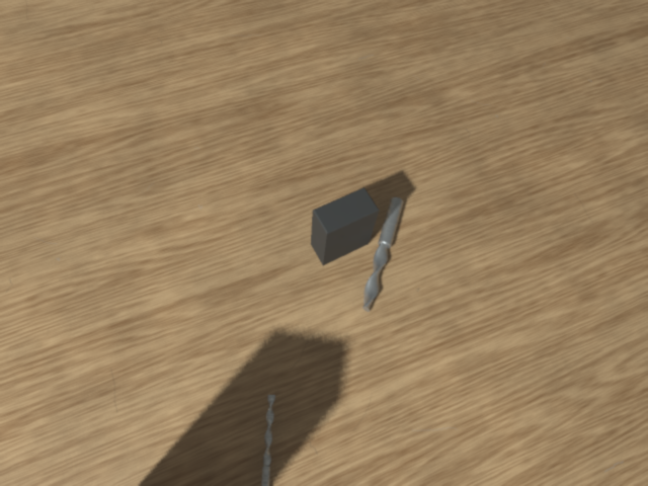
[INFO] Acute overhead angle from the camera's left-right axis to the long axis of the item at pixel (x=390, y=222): 73°
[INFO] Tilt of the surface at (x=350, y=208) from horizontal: 0°
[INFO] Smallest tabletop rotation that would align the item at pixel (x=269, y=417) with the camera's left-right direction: 89°
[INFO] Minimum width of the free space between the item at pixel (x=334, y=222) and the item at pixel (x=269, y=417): 3.7 inches
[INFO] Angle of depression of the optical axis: 65°
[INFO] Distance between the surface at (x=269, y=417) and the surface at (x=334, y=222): 5.0 inches
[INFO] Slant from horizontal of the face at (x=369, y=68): 0°
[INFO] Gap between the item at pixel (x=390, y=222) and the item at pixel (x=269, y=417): 3.2 inches
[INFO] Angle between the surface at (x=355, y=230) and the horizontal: 90°
